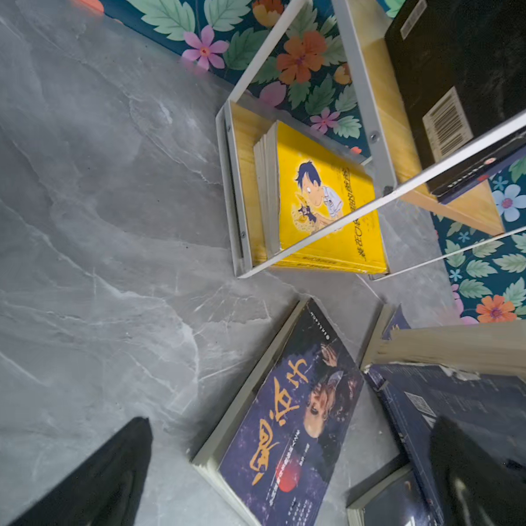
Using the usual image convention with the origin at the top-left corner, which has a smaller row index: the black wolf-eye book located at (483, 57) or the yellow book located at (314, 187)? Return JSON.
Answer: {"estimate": "the black wolf-eye book"}
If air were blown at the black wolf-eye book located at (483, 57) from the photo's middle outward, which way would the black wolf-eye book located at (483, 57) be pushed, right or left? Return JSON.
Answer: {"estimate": "right"}
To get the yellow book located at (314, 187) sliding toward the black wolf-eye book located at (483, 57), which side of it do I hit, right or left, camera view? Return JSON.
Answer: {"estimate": "left"}
